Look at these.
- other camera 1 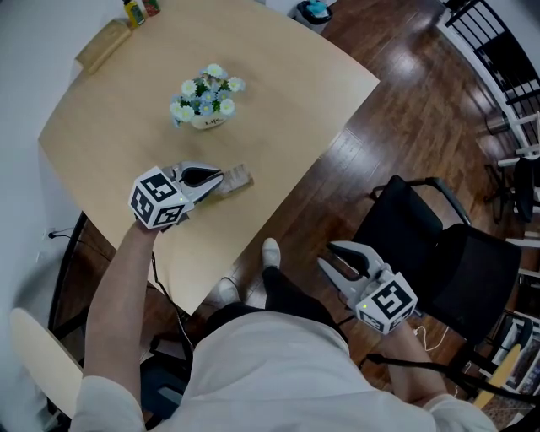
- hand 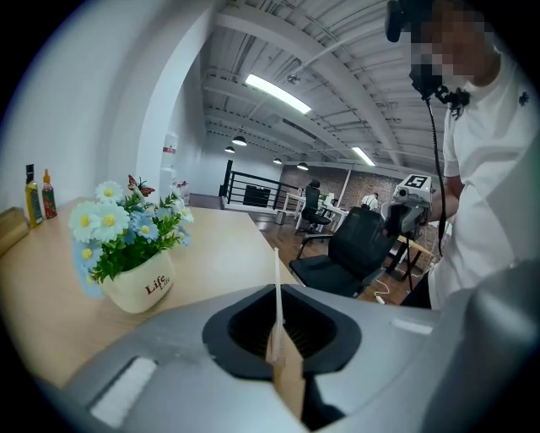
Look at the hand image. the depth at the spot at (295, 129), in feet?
9.9
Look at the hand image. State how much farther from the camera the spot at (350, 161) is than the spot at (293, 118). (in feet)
4.1
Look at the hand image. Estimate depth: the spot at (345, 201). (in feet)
13.2
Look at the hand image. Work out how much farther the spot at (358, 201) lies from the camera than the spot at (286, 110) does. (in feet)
4.4
